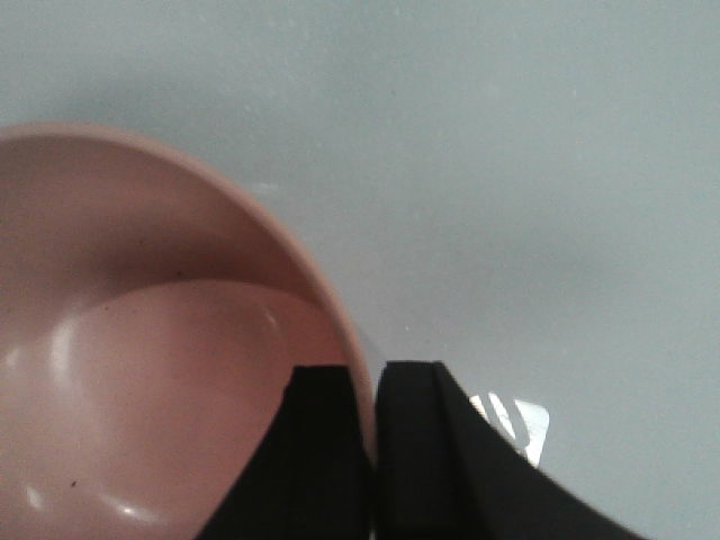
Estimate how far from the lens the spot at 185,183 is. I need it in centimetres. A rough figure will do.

14 cm, roughly.

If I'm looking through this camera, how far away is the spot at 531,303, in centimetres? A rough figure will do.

Estimated at 17 cm.

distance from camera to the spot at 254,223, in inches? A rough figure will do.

The camera is 6 in from the spot at 254,223.

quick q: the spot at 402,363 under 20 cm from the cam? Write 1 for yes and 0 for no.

1

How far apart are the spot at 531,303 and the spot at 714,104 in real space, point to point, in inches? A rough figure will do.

Best guess: 3 in.

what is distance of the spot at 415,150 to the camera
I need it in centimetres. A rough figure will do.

17 cm or so.

